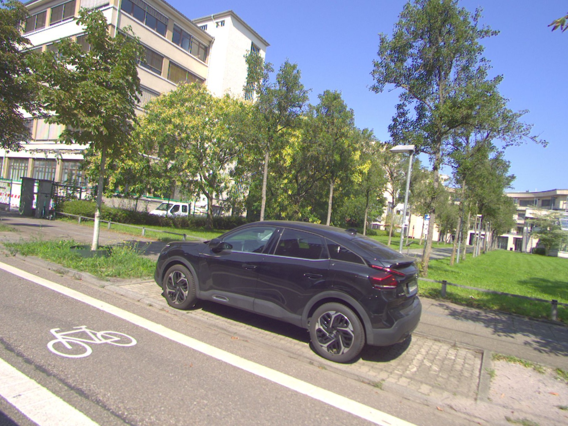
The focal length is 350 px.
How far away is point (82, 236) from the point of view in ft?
41.9

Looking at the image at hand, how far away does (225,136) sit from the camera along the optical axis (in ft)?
60.2

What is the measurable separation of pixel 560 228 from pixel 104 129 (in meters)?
53.0

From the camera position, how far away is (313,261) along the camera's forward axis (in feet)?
14.4

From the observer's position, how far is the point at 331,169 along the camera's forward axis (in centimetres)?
1937

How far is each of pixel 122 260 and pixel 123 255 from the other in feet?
0.62

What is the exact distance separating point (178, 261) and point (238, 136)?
10.2 metres

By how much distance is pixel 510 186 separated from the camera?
99.2 ft

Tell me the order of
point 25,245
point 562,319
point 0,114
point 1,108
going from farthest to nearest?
point 0,114
point 1,108
point 25,245
point 562,319

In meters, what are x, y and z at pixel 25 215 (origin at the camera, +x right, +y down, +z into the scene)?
(-13.53, 0.14, 18.81)

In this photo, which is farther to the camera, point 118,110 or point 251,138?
point 251,138

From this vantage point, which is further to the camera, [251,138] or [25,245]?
[251,138]

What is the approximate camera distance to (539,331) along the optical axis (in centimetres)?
622

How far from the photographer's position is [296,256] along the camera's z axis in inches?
185

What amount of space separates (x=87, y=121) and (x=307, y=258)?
5.79 metres

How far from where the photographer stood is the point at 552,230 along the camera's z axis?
44.2 metres

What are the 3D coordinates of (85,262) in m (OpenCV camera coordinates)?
(-4.32, 1.05, 7.75)

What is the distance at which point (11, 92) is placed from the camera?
15.7 m

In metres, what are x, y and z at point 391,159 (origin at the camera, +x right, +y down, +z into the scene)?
(8.89, -4.28, 28.89)

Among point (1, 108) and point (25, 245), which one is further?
point (1, 108)

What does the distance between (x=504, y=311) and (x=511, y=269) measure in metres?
13.6

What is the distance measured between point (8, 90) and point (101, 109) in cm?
1123

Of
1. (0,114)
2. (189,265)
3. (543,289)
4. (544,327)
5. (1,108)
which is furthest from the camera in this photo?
(0,114)
